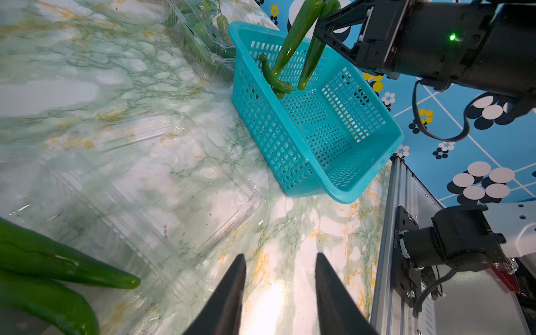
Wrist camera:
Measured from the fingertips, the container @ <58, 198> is 0.20 meters away.
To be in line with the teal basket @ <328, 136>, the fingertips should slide 0.12 meters to the right.
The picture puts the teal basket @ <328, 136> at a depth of 0.44 meters.
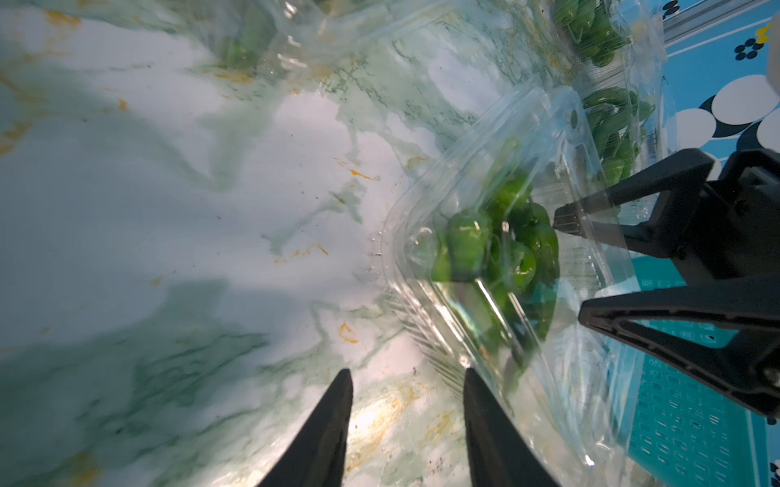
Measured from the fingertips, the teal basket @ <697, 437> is 0.34 meters away.
